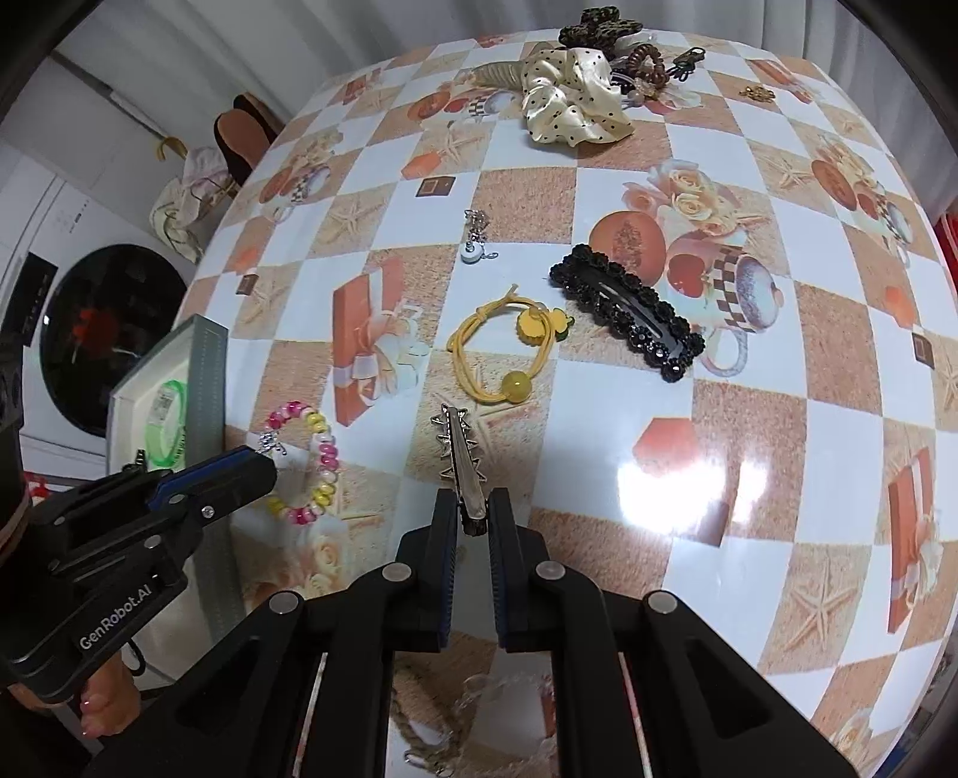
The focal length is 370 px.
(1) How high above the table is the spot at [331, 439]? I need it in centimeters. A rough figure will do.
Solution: 0 cm.
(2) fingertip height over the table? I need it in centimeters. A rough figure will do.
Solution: 3 cm.
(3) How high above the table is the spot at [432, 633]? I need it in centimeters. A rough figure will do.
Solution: 9 cm.
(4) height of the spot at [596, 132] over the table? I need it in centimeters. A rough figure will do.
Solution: 2 cm.
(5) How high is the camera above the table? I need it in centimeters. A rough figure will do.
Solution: 16 cm.
